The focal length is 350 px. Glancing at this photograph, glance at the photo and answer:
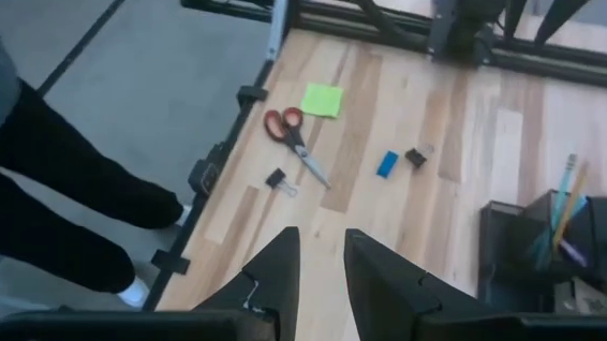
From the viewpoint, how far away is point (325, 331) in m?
0.495

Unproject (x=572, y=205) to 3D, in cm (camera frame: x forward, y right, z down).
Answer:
(47.1, 35.6, 4.7)

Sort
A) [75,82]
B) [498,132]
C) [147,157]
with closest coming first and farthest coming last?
[498,132], [147,157], [75,82]

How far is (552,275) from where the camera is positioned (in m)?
0.475

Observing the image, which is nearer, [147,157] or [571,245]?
[571,245]

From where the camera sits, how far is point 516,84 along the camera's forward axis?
2.329 ft

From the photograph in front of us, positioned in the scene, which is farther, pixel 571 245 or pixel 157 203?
pixel 157 203

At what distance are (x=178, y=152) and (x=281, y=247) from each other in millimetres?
1651

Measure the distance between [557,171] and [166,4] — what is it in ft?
7.376

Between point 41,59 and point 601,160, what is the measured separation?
2.482 meters

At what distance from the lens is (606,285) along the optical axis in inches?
19.97

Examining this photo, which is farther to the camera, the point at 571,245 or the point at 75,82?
the point at 75,82

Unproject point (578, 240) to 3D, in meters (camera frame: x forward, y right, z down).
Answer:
(0.463, 0.359, 0.092)

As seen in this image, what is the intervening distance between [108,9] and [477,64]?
2.241m

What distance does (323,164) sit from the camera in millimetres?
627

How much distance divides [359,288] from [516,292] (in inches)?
21.25

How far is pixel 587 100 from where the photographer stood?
68.8 cm

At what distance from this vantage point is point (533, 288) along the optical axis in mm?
515

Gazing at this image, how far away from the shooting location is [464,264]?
1.774ft

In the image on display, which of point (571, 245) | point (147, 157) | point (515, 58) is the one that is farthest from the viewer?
point (147, 157)

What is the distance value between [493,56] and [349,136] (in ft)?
1.170

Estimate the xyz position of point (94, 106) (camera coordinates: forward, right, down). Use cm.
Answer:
(177.1, -108.9, -33.3)

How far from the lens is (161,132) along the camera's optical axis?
1.687m
